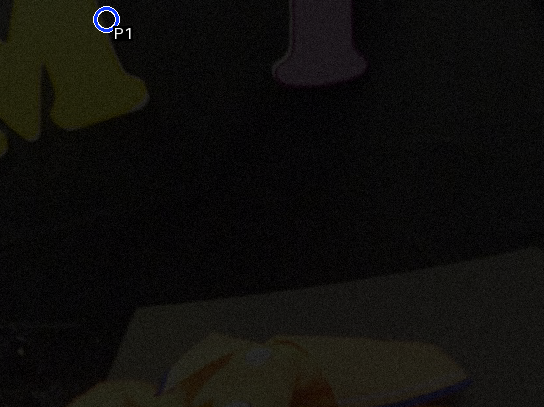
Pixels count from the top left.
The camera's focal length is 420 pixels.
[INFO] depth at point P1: 49.4 centimetres
